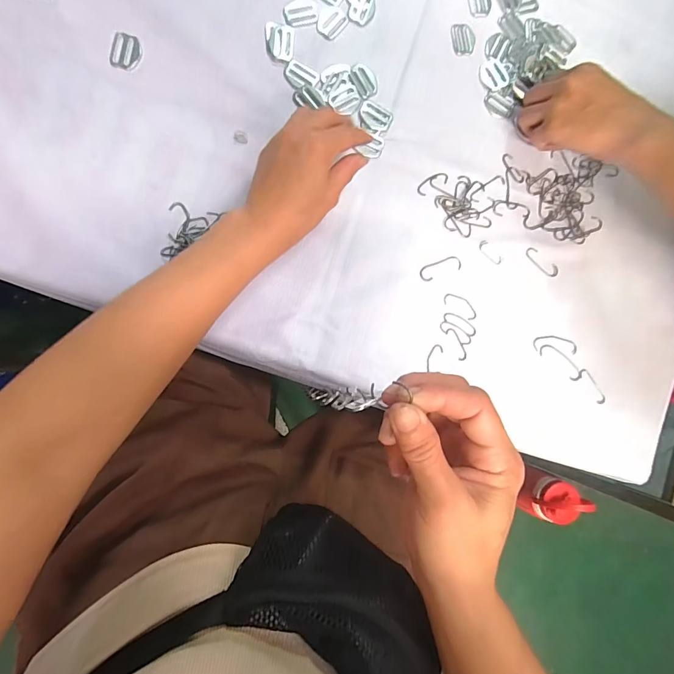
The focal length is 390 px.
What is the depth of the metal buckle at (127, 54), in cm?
34.8
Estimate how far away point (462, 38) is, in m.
0.402
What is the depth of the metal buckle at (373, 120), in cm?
38.2
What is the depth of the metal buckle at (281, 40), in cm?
37.2
